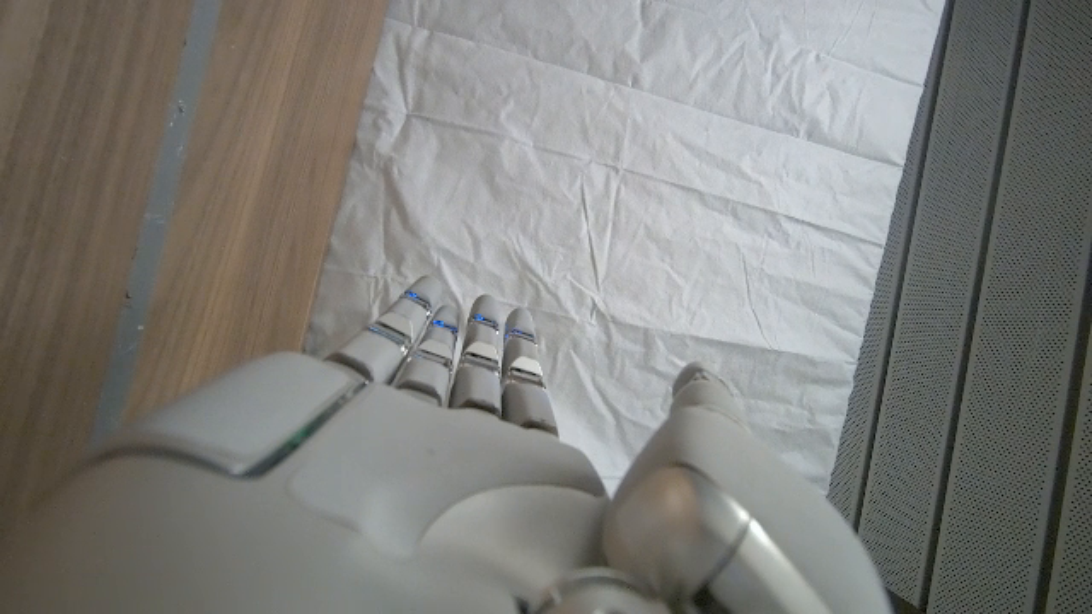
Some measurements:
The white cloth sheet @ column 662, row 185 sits 0.550 meters from the camera.
